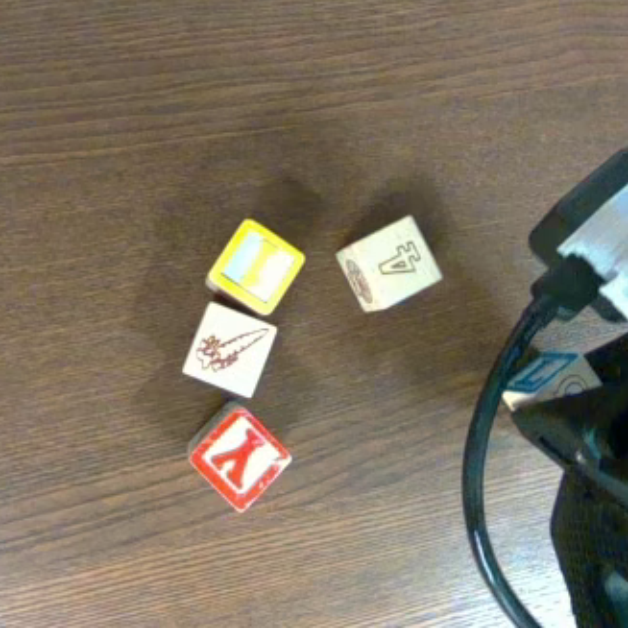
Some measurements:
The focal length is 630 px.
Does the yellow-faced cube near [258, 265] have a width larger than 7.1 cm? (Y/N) N
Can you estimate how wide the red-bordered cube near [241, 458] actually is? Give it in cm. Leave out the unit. 3.4
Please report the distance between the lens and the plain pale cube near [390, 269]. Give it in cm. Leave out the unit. 26.0
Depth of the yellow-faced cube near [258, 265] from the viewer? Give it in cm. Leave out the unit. 25.3
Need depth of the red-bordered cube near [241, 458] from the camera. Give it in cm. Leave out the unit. 24.5
